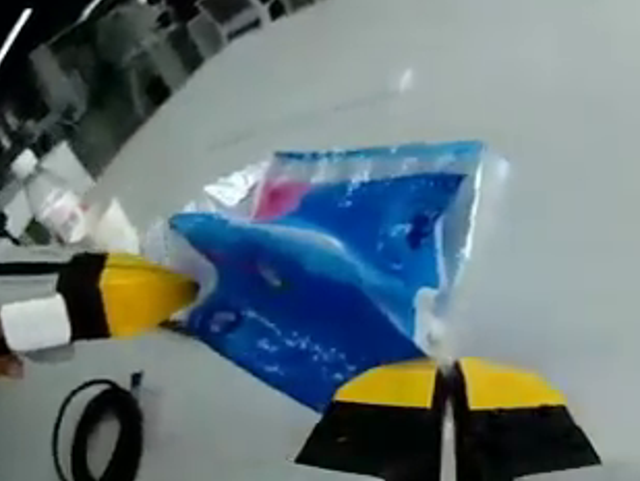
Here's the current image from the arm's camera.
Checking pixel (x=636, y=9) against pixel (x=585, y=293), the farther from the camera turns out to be pixel (x=636, y=9).
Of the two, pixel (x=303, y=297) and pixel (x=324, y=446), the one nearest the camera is pixel (x=324, y=446).
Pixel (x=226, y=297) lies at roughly 17.9 cm from the camera.
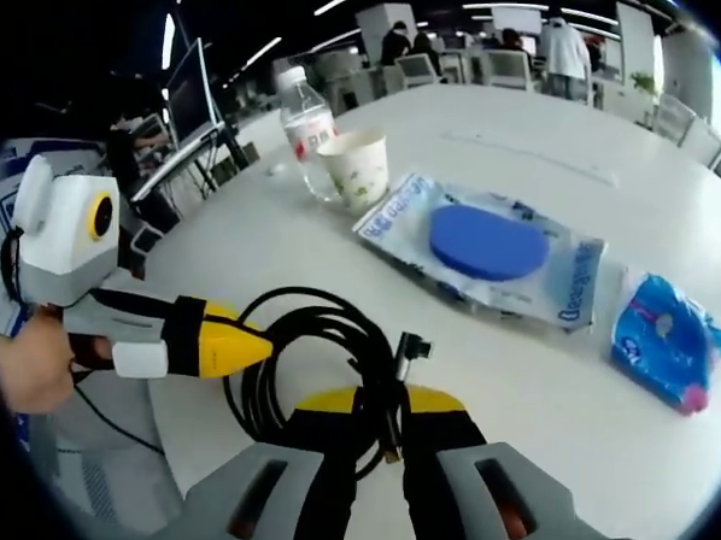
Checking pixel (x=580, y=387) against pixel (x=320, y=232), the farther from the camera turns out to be pixel (x=320, y=232).
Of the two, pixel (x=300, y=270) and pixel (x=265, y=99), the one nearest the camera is pixel (x=300, y=270).
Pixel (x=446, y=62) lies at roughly 237.6 cm from the camera.
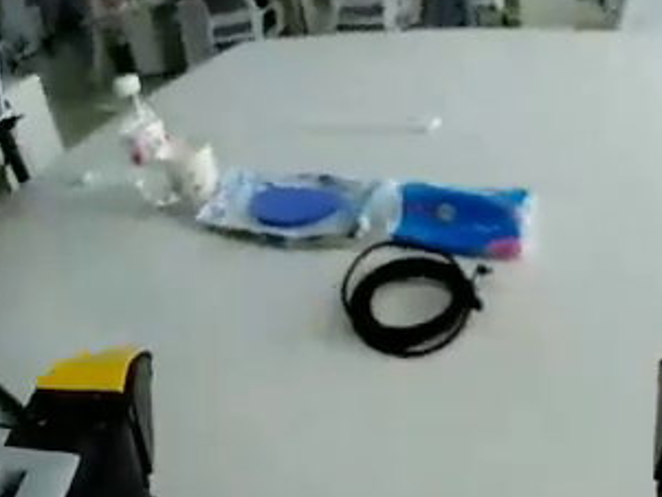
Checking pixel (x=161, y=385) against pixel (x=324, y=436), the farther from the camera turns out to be pixel (x=161, y=385).
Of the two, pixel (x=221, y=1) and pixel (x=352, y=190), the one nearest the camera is pixel (x=352, y=190).
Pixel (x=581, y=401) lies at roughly 28.7 cm from the camera.
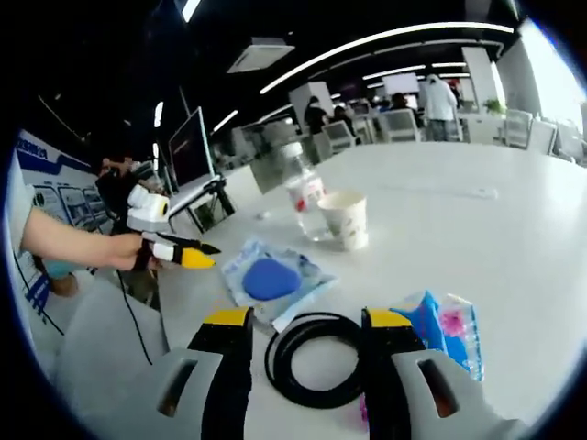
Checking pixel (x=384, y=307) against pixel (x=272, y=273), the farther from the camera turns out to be pixel (x=272, y=273).
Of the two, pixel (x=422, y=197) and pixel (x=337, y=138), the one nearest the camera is pixel (x=422, y=197).
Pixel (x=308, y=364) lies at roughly 16.0 cm from the camera.
